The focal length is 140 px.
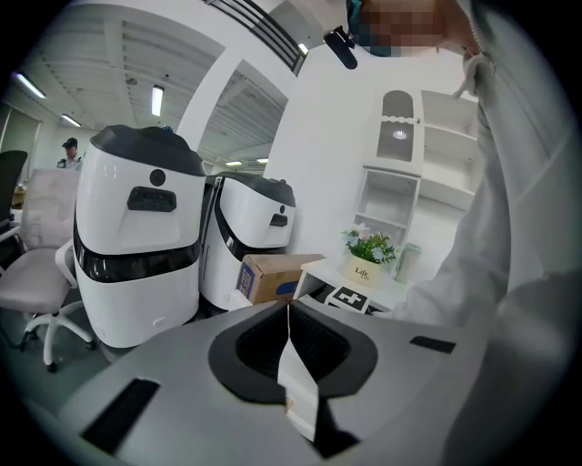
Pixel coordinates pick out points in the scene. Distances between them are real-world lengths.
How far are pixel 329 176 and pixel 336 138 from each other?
0.337 m

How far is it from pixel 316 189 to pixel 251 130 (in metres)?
2.787

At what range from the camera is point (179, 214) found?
1.408 feet

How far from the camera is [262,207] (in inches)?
27.75

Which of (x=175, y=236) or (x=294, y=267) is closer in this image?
(x=175, y=236)

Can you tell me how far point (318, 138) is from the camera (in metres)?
1.059

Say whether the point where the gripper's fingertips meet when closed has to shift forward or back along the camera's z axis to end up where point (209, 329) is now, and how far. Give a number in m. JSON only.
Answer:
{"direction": "back", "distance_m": 0.056}

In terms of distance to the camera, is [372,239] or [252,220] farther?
[252,220]

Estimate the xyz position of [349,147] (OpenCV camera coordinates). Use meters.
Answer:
(0.458, -0.652, 0.888)

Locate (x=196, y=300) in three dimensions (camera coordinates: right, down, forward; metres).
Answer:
(-0.513, 0.372, 0.638)

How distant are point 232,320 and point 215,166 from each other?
20.478ft

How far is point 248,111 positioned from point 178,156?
2.589m

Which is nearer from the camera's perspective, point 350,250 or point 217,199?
point 350,250

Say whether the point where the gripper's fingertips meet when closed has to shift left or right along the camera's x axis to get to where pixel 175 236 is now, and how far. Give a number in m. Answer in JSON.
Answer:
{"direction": "left", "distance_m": 0.437}

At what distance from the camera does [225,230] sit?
0.697 m

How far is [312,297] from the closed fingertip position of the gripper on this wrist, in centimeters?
51.4

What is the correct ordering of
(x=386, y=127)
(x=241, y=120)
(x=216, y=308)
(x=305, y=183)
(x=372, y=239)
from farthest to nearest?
1. (x=241, y=120)
2. (x=305, y=183)
3. (x=216, y=308)
4. (x=386, y=127)
5. (x=372, y=239)

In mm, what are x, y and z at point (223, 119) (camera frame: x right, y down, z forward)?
(-1424, -2488, 2301)

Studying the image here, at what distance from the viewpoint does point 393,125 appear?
1.683 ft

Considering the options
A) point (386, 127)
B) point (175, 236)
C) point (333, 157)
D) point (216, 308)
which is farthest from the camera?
point (333, 157)

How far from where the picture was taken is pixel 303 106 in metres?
1.187

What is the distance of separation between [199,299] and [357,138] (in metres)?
1.587

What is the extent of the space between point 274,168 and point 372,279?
1.375m

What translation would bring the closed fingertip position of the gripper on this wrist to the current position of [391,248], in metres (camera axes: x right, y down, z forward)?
(0.300, -0.009, 0.246)

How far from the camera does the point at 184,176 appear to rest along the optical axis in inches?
15.70

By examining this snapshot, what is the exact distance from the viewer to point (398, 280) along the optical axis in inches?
20.62

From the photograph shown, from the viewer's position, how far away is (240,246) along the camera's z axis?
0.695 m
